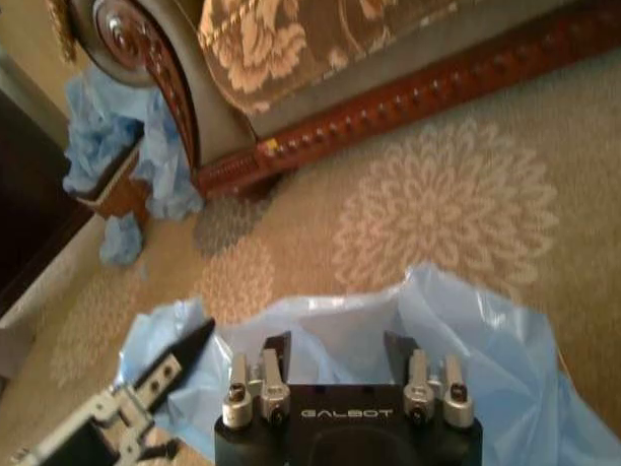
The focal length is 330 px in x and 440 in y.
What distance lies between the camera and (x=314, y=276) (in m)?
0.784

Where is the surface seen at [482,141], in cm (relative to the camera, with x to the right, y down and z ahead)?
(38.0, -15.1, 72.1)

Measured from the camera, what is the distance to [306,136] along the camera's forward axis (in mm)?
828

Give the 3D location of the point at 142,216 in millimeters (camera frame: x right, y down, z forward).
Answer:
(-692, -50, 1381)

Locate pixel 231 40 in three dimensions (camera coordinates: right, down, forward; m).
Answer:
(-0.151, -0.278, 0.644)

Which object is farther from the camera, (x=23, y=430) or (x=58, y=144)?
(x=58, y=144)

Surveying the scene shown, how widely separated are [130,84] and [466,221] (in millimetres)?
834

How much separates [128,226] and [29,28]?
1103 mm

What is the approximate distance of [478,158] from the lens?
706 mm

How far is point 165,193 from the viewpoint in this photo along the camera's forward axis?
1140 millimetres

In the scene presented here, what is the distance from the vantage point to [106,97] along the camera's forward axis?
4.203ft

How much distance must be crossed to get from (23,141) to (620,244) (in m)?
2.427

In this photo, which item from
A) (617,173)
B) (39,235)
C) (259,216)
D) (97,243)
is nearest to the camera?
(617,173)

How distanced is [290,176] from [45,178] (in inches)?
63.53

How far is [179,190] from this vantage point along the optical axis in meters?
1.153

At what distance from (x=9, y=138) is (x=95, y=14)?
1.498 metres

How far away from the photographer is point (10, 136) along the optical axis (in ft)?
5.819

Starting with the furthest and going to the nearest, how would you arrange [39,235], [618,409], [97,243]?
[39,235] > [97,243] > [618,409]

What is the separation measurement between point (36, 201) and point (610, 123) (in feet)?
7.727

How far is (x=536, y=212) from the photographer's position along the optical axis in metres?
0.584

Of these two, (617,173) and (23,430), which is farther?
(23,430)

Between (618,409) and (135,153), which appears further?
(135,153)

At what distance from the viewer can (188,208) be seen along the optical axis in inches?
47.73
